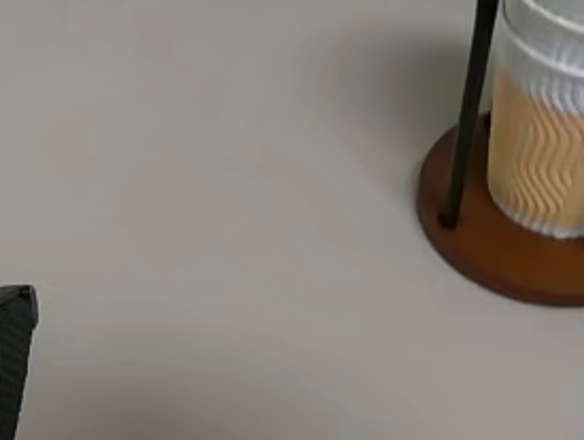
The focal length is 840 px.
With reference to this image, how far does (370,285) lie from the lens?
0.332m

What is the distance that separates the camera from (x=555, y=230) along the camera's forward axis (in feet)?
1.064

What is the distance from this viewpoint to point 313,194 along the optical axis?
362 mm

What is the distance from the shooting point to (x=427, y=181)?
13.98 inches

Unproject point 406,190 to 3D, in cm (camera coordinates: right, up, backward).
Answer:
(4.8, 1.2, -36.3)

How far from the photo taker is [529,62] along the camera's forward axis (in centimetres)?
27.5

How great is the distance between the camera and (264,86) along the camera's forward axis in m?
0.407

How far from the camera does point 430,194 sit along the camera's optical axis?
35.0 cm

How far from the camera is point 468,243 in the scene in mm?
330

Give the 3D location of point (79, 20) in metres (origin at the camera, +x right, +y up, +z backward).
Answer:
(-0.115, 0.108, -0.448)

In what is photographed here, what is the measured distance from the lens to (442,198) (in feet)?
1.137
